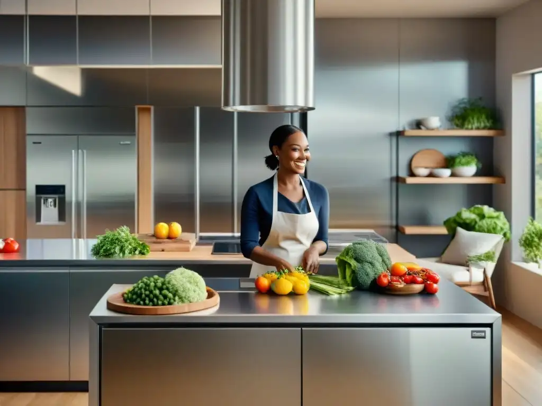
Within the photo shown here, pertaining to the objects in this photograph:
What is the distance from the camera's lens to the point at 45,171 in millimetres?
6379

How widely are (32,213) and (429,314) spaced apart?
480cm

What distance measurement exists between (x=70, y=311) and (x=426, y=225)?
383 cm

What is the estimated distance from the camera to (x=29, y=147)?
21.0 ft

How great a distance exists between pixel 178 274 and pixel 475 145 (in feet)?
16.0

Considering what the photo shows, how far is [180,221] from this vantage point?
6.55 m

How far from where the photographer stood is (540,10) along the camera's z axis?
574 centimetres

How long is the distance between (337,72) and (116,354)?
4.71 m

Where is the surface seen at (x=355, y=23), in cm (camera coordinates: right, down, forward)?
(82, -174, 669)

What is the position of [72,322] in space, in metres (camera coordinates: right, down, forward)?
(-1.21, 0.73, 4.20)

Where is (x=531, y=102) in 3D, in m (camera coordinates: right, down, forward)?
(2.42, -0.94, 6.41)

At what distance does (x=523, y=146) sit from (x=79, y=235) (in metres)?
4.24

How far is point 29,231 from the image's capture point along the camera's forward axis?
255 inches

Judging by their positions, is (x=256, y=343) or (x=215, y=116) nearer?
(x=256, y=343)

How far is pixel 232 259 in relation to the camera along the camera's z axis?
4.17 m

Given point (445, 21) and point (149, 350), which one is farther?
point (445, 21)

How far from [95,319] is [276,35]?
1.71 m

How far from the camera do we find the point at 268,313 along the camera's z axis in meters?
2.58

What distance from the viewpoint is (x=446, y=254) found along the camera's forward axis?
6137 millimetres

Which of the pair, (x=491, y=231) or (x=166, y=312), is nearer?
(x=166, y=312)

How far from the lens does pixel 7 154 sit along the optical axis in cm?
672
